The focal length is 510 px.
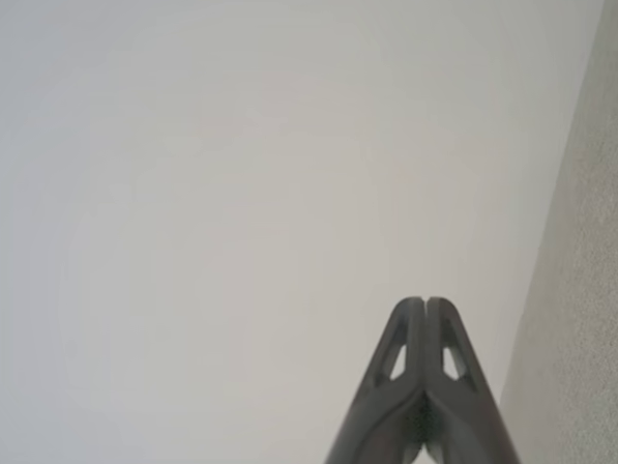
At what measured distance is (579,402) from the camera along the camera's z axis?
303 millimetres

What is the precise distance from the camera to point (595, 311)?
11.24 inches

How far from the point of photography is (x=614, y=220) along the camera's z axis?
0.265 meters

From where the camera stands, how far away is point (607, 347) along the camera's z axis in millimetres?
264
